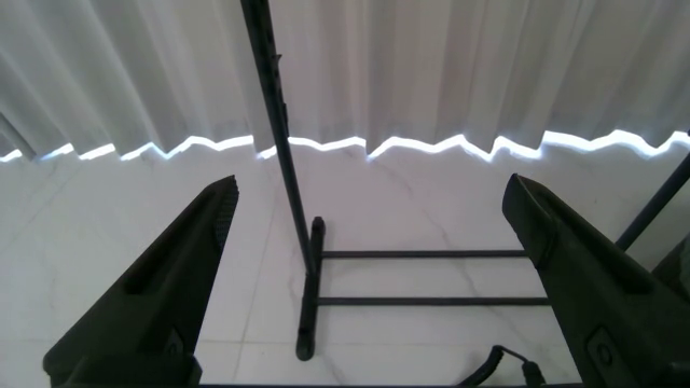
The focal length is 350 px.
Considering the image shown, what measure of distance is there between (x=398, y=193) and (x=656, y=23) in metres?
0.92

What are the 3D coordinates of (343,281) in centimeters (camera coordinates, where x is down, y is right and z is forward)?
(23.4, 0.9, 94.6)

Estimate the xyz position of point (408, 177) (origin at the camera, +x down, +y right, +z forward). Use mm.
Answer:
(-62, 241, 1247)

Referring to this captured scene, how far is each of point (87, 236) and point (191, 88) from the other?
0.59 metres

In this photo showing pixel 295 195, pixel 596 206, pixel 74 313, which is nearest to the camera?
pixel 295 195

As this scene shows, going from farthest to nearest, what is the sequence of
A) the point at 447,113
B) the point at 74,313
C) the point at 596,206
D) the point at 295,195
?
the point at 447,113 > the point at 596,206 > the point at 74,313 > the point at 295,195

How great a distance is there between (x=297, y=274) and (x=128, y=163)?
87.4 centimetres

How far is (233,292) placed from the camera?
93.9cm

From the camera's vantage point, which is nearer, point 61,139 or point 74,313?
point 74,313

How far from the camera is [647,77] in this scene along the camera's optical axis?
1161 mm

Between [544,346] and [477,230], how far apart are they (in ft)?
1.17

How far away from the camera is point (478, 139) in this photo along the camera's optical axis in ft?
4.32

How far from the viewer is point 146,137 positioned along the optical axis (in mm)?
1377

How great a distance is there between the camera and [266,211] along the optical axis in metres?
1.16

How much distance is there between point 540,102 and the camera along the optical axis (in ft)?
3.93

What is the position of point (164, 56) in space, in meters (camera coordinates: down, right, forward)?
(-0.460, -0.584, 1.162)

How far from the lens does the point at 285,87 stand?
4.038ft

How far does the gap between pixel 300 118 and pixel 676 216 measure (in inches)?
49.32

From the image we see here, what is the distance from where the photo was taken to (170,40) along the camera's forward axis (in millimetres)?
1113

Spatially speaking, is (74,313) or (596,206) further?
(596,206)

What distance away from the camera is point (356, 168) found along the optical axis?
1.29 metres

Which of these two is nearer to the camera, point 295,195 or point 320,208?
point 295,195

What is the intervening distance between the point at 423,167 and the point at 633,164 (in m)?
0.75
